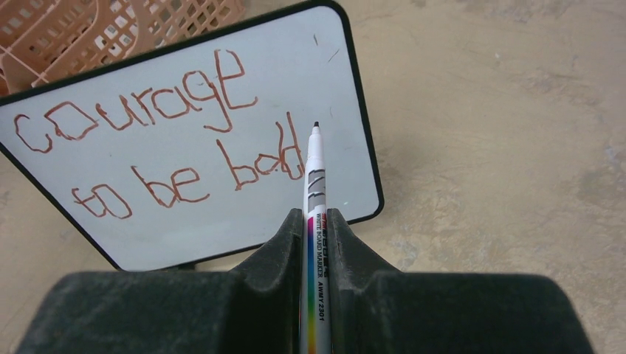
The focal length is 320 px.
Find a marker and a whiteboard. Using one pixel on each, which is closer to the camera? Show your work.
Marker: pixel (314, 294), depth: about 10.8 cm
Whiteboard: pixel (157, 143), depth: about 26.7 cm
Depths: 10.8 < 26.7
Answer: marker
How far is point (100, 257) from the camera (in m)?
0.39
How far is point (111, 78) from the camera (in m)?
0.23
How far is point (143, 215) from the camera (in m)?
0.31
